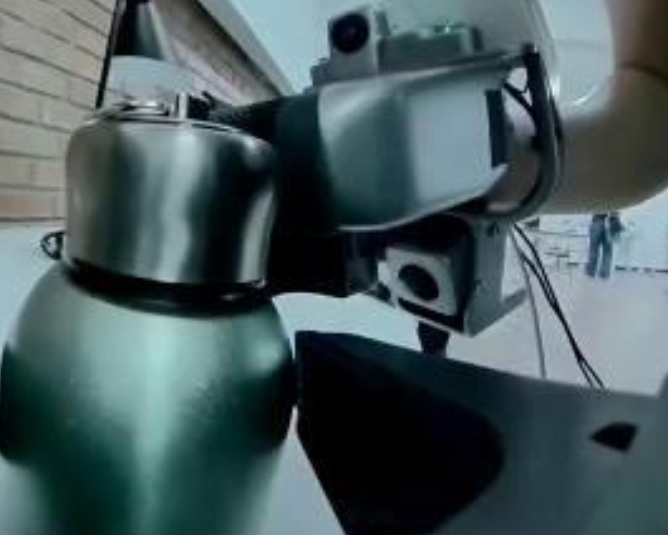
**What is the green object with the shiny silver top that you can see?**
A metal bottle

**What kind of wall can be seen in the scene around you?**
There is a light brown brick wall on the left.

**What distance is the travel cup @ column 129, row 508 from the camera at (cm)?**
7.6 centimeters

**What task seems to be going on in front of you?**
Gripping a bottle's lid

